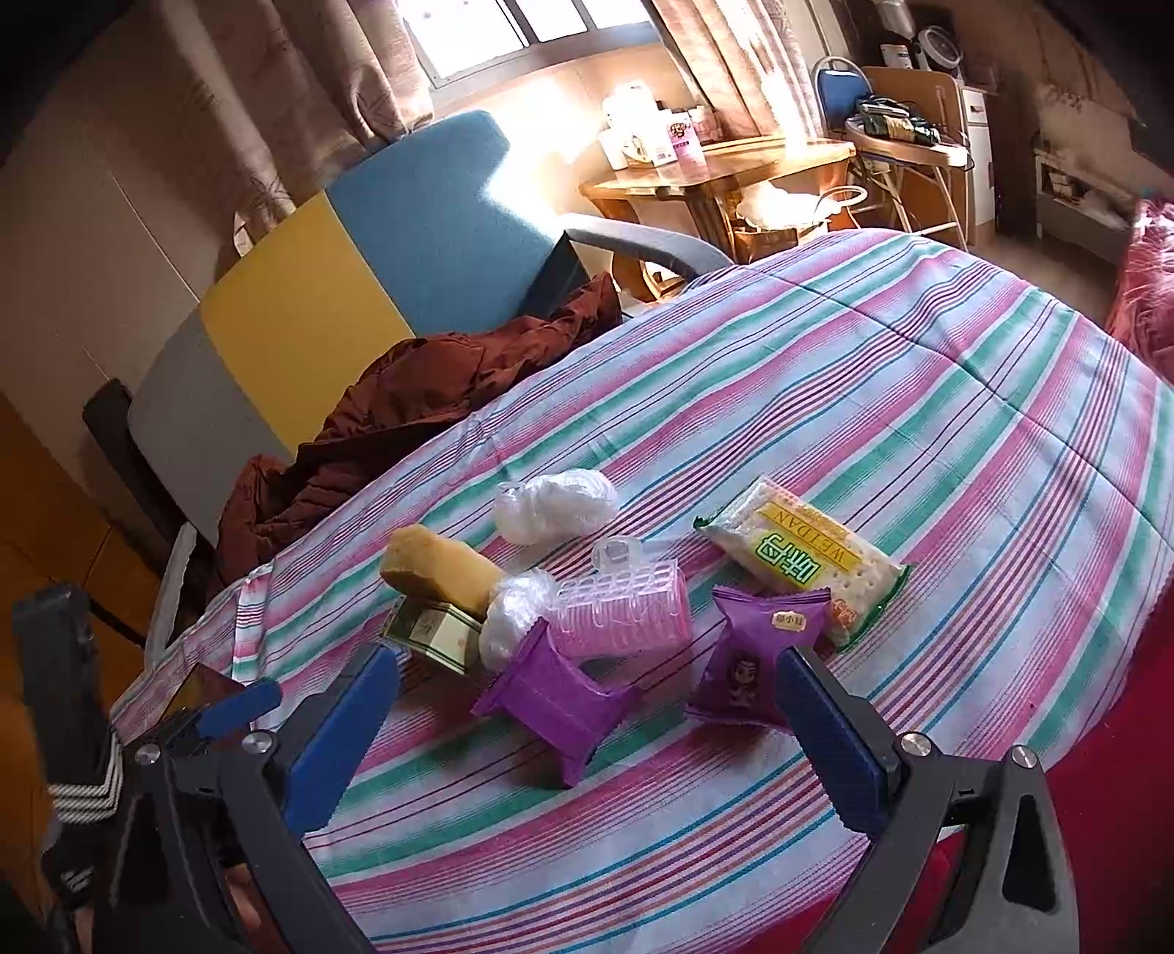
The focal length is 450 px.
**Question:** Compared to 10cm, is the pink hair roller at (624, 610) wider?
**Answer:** no

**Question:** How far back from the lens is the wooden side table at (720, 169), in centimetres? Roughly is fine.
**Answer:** It's roughly 67cm from the lens.

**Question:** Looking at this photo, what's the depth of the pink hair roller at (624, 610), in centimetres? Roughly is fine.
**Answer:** The pink hair roller at (624, 610) sits about 20cm away.

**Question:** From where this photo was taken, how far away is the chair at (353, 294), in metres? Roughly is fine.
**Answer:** About 0.73m.

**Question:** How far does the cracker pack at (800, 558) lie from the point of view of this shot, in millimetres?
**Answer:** The camera is 194mm from the cracker pack at (800, 558).

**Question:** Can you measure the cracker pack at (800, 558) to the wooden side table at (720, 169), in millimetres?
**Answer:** 865mm or so.

